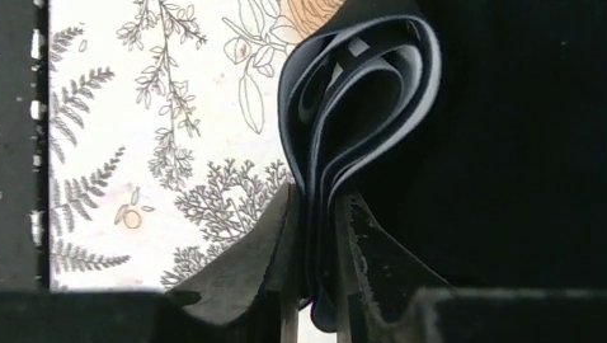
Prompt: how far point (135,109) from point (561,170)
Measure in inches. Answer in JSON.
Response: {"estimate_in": 5.8}

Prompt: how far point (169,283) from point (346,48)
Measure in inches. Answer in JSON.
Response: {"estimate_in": 5.0}

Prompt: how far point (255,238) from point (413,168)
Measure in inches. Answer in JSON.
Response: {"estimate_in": 2.7}

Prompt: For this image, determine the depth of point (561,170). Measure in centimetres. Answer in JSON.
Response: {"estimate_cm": 15.3}

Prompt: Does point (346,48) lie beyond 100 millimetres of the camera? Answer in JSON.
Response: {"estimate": true}

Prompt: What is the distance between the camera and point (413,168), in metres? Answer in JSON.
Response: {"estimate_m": 0.157}

